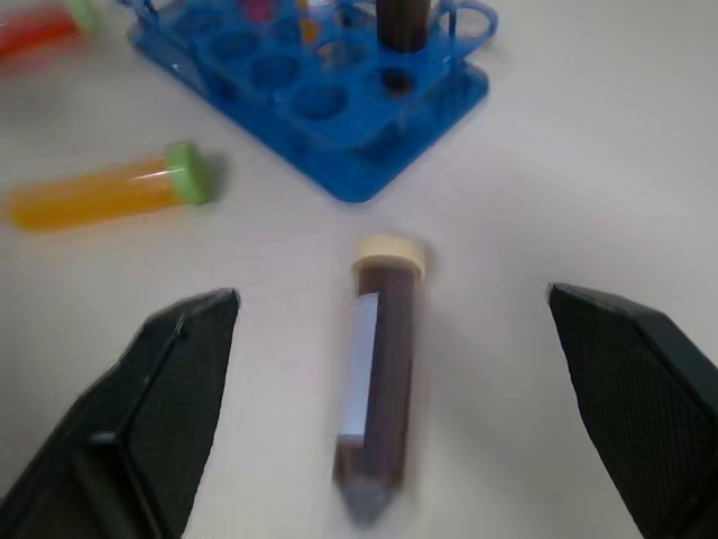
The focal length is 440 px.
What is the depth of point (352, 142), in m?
0.210
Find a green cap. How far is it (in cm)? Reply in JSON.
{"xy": [185, 163], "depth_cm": 23.1}
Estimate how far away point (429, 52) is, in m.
0.231
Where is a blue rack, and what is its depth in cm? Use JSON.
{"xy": [350, 109], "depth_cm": 21.7}
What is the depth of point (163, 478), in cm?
6.3
